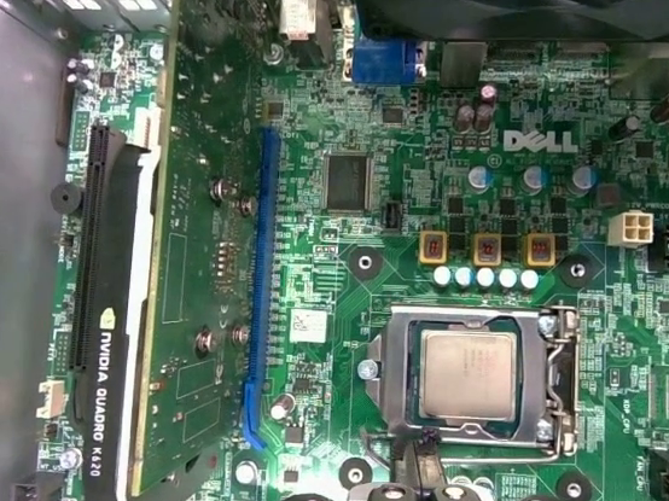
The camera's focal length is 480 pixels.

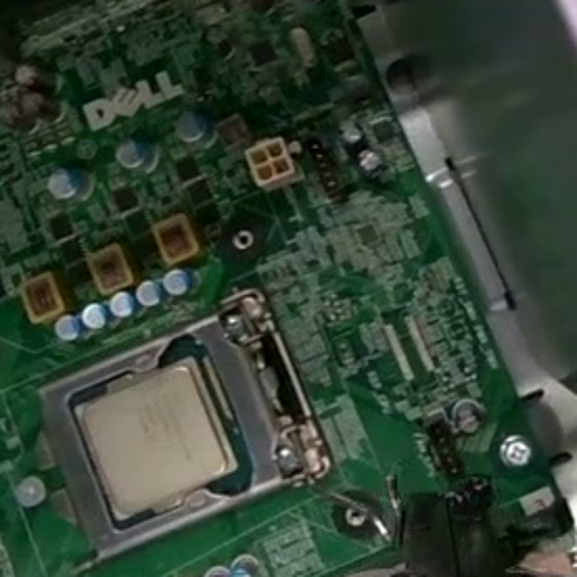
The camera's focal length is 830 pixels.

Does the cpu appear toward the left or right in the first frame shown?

right

